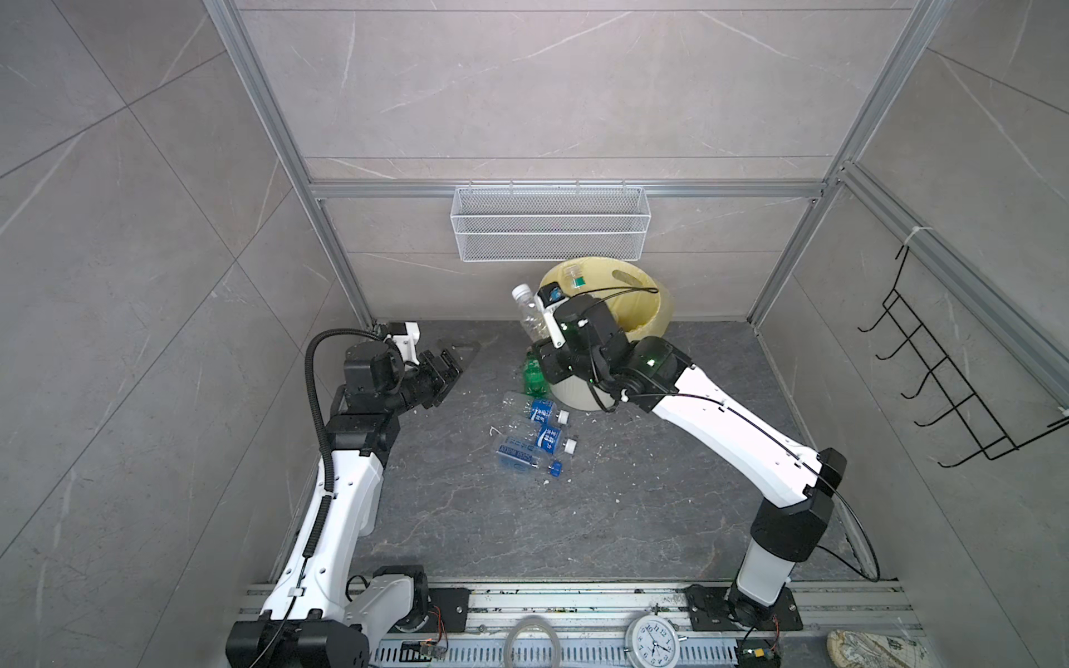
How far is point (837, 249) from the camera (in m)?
0.953
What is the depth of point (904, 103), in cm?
78.3
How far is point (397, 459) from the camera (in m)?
0.944
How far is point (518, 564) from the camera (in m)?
0.806
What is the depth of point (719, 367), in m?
1.124
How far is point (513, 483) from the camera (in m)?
0.908
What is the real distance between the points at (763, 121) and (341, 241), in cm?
102.9
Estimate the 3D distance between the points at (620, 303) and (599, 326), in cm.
54.8
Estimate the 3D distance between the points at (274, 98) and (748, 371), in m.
1.266
